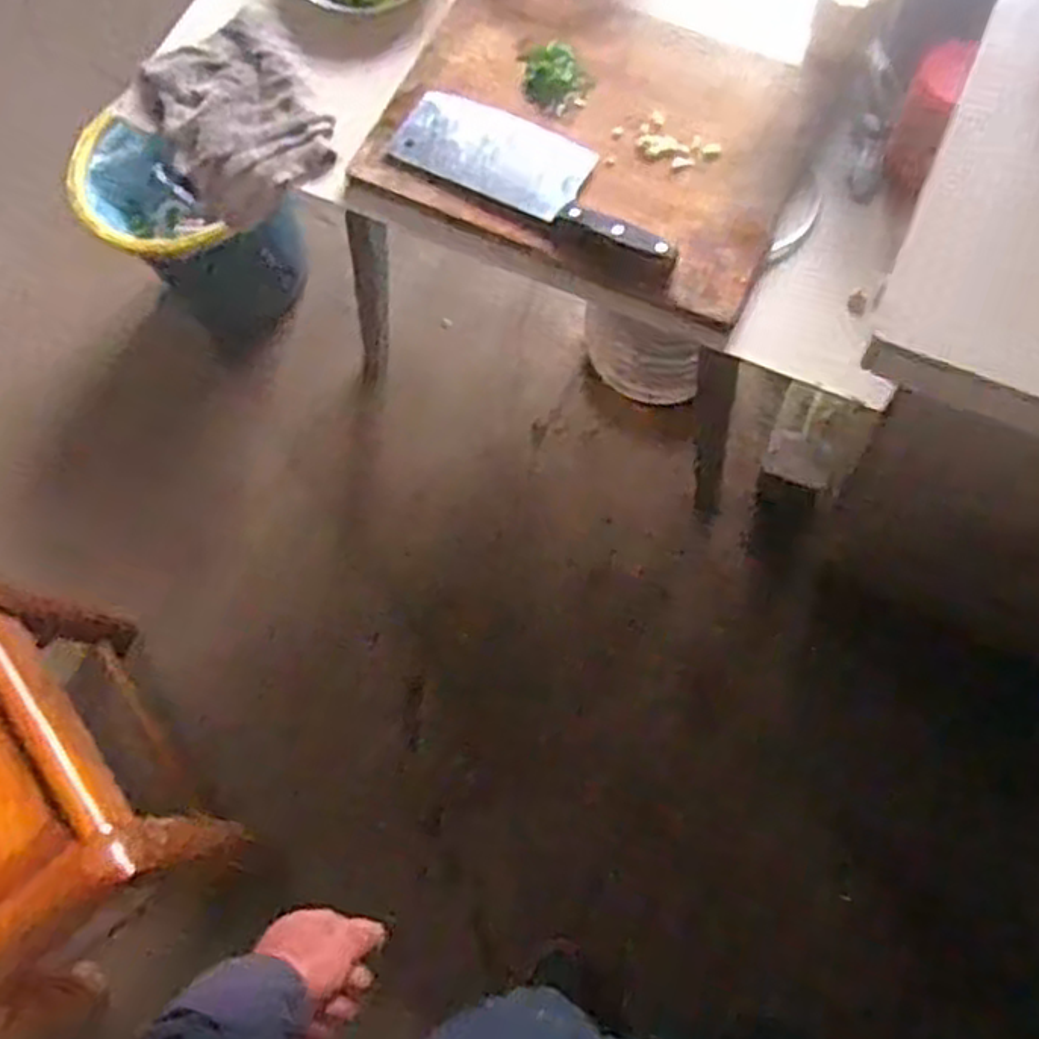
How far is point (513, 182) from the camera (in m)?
0.924
